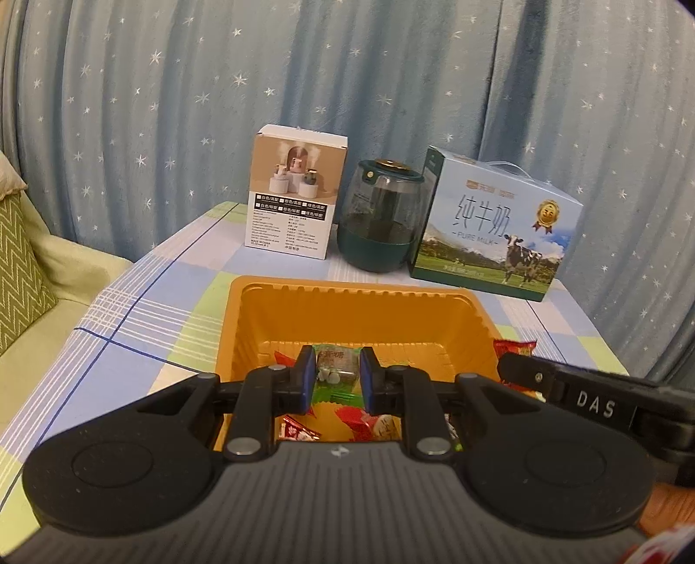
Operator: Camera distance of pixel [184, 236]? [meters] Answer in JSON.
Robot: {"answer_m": 0.501}
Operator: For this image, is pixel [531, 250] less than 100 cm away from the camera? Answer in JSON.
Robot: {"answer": true}
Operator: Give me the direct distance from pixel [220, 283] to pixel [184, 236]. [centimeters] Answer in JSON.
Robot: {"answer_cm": 15.6}
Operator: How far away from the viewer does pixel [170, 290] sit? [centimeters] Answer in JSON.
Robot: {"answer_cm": 37.8}
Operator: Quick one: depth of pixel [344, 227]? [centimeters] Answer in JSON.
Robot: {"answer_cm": 50.0}
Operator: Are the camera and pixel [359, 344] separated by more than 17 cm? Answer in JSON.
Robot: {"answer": true}
